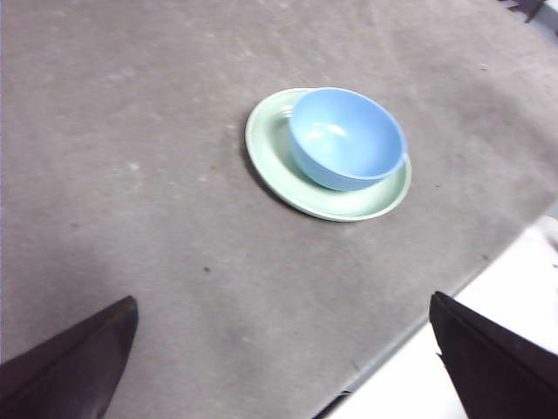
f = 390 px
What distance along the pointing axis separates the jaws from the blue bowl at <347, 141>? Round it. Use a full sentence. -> The gripper's remaining advance to be level with the blue bowl at <347, 141> is 39 cm.
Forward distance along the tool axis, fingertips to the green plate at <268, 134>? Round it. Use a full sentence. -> Measured along the approach axis, the fingertips are short of the green plate at <268, 134> by 37 cm.
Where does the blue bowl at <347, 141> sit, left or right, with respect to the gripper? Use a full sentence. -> In the photo, the blue bowl at <347, 141> is found to the right of the gripper.
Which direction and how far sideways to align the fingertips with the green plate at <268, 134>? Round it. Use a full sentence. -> The horizontal offset in the image from the tool tip to the green plate at <268, 134> is 2 cm to the left.
